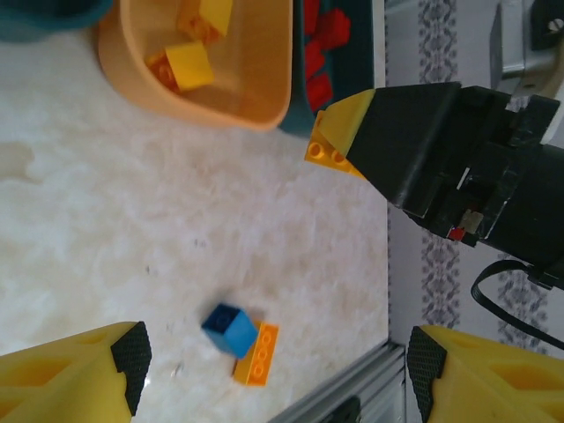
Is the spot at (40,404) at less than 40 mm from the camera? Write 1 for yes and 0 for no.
0

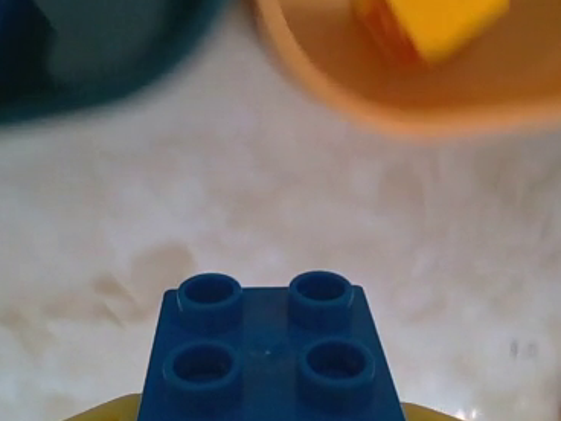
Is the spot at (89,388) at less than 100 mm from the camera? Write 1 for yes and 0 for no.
0

